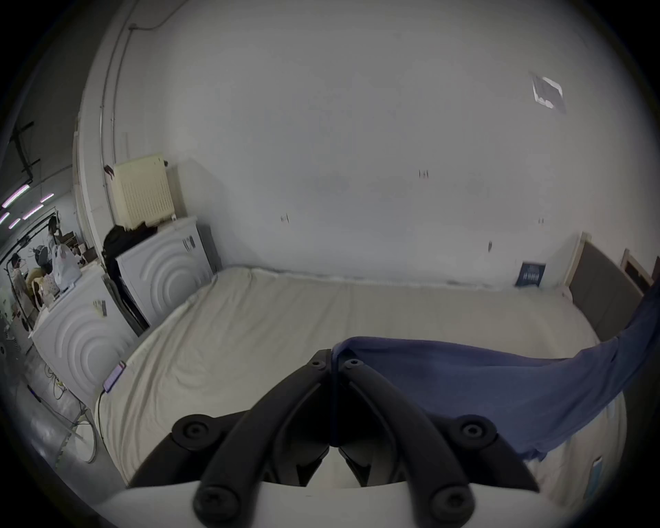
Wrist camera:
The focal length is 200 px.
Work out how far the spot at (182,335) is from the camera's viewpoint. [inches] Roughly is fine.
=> about 23 inches
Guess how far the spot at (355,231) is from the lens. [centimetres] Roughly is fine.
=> about 86 centimetres
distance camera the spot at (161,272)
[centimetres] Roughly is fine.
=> about 80 centimetres
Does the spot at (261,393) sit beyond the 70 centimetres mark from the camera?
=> no
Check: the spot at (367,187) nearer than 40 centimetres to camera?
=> no
